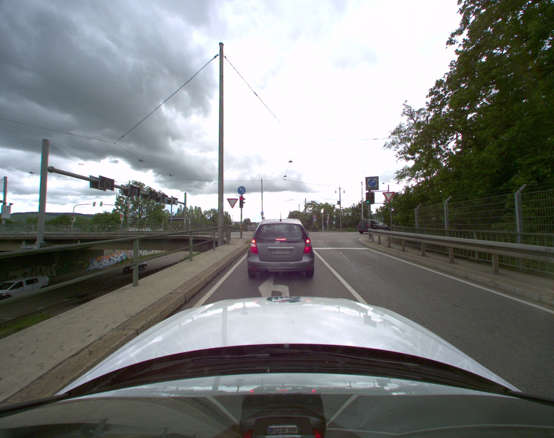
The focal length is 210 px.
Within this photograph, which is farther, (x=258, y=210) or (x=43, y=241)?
(x=258, y=210)

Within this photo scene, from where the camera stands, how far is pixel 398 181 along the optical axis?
65.4 feet

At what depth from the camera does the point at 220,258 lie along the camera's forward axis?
715 centimetres

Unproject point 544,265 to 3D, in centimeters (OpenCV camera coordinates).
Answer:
(605, 107, 475)

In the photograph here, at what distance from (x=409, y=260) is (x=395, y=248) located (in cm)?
233

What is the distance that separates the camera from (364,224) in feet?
77.6

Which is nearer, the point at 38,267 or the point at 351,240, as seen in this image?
the point at 351,240

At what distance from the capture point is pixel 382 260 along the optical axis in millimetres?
7652

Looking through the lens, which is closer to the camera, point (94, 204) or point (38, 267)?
point (38, 267)

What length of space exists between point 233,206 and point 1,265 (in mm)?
32335

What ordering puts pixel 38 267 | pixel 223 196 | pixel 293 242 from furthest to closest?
1. pixel 38 267
2. pixel 223 196
3. pixel 293 242

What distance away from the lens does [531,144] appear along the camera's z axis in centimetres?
758

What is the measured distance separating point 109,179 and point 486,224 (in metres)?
32.8

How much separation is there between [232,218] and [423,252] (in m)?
36.5

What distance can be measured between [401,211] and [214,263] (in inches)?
564

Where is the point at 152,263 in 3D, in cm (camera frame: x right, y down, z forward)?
(-2770, 966, 4471)

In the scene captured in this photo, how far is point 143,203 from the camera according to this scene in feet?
237

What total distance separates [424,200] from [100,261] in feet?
168

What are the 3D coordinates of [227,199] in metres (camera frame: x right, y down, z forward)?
(-3.97, -1.35, 15.30)

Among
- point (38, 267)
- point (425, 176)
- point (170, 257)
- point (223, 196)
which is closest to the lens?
point (223, 196)

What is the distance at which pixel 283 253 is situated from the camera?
5319 millimetres

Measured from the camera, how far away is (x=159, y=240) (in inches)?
707

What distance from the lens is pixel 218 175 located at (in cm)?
1181
